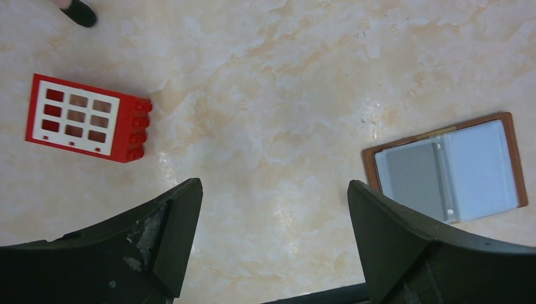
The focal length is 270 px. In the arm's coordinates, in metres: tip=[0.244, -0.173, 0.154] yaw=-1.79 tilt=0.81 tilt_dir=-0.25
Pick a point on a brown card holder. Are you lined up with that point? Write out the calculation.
Brown card holder: at (503, 116)
Spot straight below the gripper: (268, 162)
Offset right in the picture ≈ 0.246 m
Offset up in the picture ≈ 0.050 m
Picture right, in the arm's axes = (cos(yaw), sin(yaw)) = (cos(-1.79), sin(-1.79)) = (-0.217, -0.976)
Picture up, in the arm's axes = (-sin(yaw), cos(yaw)) = (0.976, -0.217)
Move = offset right * picture right + offset up * picture up = 0.246 * (-0.217, -0.976) + 0.050 * (0.976, -0.217) = (-0.005, -0.251) m
New position = tip + move = (0.244, -0.173) + (-0.005, -0.251) = (0.239, -0.424) m
Distance to move = sqrt((-0.005)^2 + (-0.251)^2) = 0.251 m
Lined up (within 0.02 m)? 0.251 >= 0.02, so no
